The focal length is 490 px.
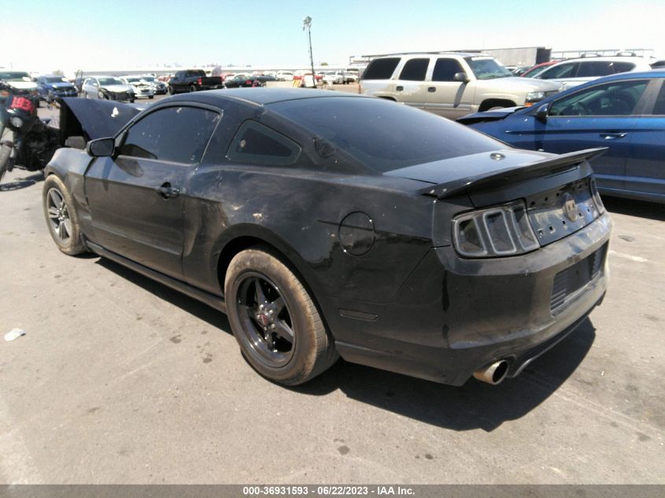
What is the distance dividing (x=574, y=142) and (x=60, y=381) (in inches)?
235

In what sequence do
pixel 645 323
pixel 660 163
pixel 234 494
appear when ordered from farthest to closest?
pixel 660 163 → pixel 645 323 → pixel 234 494

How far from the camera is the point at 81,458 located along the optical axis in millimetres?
2344

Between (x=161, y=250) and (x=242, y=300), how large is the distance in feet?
2.83

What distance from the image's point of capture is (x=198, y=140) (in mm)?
3264

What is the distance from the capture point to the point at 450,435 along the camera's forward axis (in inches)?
95.3

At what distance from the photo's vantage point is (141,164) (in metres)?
3.62

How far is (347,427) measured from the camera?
2496mm

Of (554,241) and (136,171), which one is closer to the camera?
(554,241)

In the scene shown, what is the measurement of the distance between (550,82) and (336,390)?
998 centimetres

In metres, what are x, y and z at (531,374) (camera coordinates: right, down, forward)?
(1.18, 0.74, 2.88)

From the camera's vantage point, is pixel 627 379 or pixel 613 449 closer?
pixel 613 449

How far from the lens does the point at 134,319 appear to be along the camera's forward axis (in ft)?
12.2

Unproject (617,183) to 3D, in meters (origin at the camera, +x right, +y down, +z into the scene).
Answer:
(3.34, -0.76, 5.68)

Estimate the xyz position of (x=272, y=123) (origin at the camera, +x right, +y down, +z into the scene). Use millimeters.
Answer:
(-354, -745, 2869)

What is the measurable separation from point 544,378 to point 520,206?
117cm

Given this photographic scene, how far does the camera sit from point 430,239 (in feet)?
6.82

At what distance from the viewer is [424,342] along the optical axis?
7.22 ft

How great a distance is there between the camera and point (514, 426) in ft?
8.05

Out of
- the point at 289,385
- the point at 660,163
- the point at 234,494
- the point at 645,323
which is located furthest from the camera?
the point at 660,163

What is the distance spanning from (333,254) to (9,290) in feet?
11.6

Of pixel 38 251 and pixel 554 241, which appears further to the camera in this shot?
pixel 38 251

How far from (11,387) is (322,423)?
1926 mm
